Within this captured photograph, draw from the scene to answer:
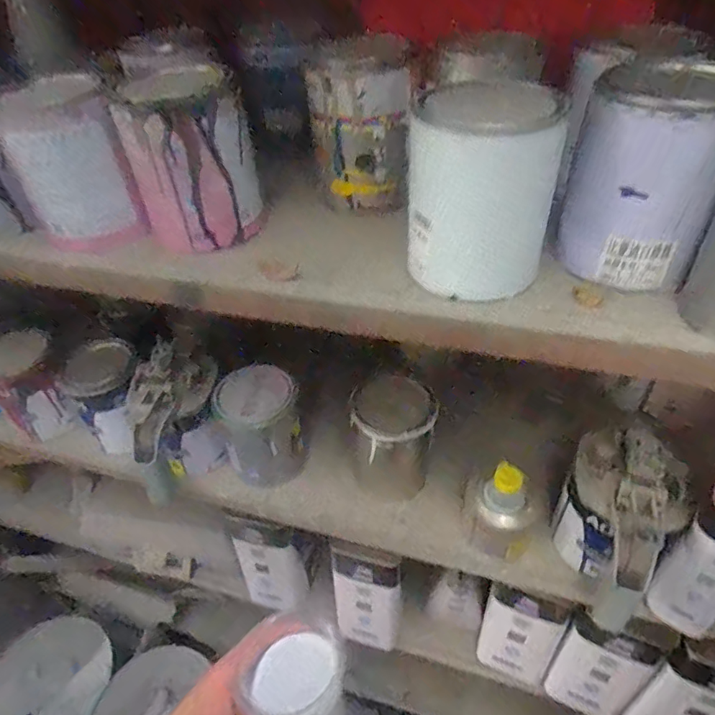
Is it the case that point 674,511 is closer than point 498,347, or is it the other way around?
point 498,347

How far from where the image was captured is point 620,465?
491mm

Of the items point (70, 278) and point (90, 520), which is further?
point (90, 520)

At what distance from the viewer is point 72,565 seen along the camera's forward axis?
1.18 meters

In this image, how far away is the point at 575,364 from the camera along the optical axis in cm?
35.1

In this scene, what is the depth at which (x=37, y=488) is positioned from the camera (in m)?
0.97

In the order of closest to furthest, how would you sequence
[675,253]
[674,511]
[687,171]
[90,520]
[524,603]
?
[687,171], [675,253], [674,511], [524,603], [90,520]

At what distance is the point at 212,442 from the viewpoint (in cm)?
68.2

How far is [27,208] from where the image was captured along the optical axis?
49.7 centimetres

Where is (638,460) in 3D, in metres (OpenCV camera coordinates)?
(0.269, 0.099, 0.480)

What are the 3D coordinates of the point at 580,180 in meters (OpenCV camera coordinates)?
(0.165, -0.131, 0.371)

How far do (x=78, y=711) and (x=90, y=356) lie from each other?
893 millimetres

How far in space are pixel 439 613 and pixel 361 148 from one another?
713 millimetres

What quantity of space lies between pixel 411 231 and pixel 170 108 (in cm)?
20.0

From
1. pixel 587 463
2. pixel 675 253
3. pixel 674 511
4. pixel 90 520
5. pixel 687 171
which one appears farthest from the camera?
pixel 90 520

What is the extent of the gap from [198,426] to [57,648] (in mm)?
839

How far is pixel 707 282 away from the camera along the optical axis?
341 mm

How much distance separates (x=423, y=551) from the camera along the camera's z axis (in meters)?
0.62

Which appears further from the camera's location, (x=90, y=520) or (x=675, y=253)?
(x=90, y=520)

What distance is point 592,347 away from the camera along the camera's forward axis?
13.48 inches

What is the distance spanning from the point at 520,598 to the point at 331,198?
557 millimetres

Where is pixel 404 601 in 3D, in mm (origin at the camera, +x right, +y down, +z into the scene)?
(78, 404, 832)

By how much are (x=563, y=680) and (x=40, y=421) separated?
33.80 inches
